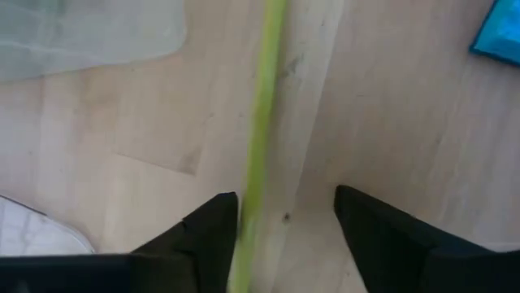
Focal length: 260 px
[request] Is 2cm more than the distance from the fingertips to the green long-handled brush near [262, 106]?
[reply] no
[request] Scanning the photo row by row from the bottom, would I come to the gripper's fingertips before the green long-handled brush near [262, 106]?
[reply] yes
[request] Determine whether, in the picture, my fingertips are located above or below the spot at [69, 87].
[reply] below
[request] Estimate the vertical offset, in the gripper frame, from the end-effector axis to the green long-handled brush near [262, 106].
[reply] up 3.6cm
